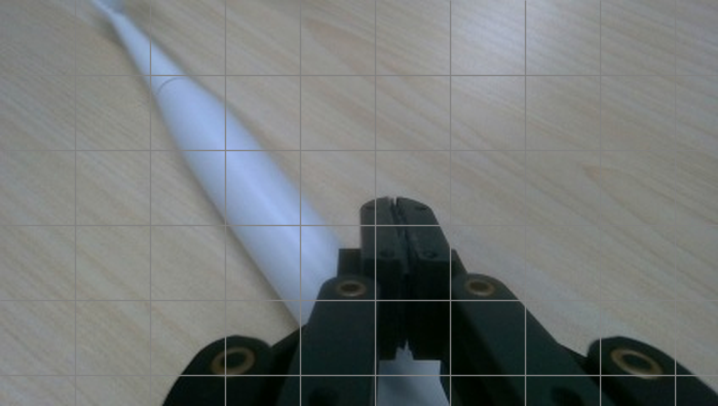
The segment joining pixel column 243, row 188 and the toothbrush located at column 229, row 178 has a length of 0.7 cm.
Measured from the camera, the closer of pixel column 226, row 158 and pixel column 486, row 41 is pixel column 226, row 158.
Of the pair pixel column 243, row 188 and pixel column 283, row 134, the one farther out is pixel column 283, row 134.
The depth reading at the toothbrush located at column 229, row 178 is 13.3 cm.
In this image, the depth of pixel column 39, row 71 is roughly 16.3 cm.
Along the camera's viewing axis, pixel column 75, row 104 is 15.7 cm out.
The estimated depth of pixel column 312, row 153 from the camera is 15.2 cm.
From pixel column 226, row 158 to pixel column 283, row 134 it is 2.9 cm.
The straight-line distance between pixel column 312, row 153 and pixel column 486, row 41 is 10.9 cm.
